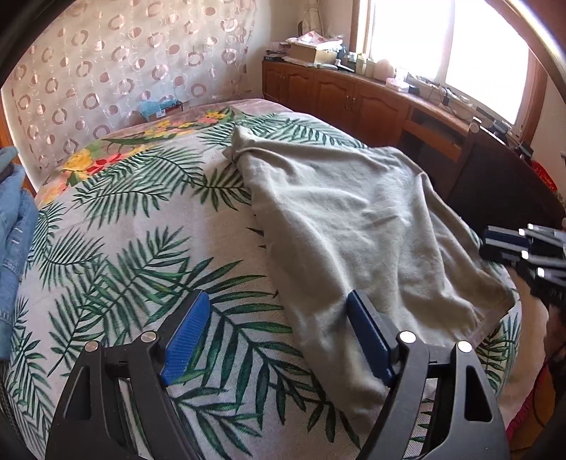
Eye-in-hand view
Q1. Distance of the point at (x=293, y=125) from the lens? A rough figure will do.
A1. That's 298 millimeters.

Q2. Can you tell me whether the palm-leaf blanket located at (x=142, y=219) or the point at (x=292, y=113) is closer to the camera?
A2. The closer one is the palm-leaf blanket located at (x=142, y=219).

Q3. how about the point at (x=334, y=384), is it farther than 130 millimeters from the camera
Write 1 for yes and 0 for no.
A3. 0

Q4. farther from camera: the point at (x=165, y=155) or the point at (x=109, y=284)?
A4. the point at (x=165, y=155)

